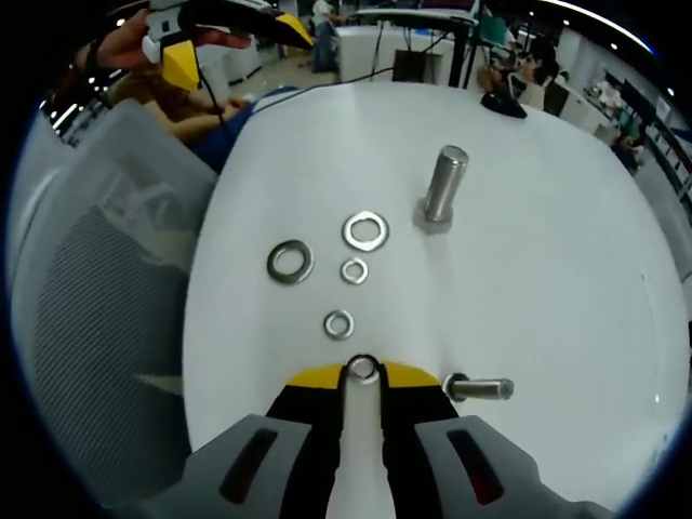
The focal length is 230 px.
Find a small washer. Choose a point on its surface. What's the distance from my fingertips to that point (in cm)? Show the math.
Where the fingertips would meet: at (360, 369), depth: about 12.5 cm
Small washer: at (340, 314), depth: about 14.4 cm
Forward = object depth - fingertip depth = 14.4 - 12.5 = 1.9 cm
Right of the fingertips: about -1.3 cm
Down from the fingertips: about -3.0 cm
Total distance = sqrt(forward^2 + right^2 + down^2) = sqrt(1.9^2 + (-1.3)^2 + (-3.0)^2) = 3.8 cm
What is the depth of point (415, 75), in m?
1.523
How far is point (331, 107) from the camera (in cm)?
28.5
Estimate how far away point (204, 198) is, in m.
0.221
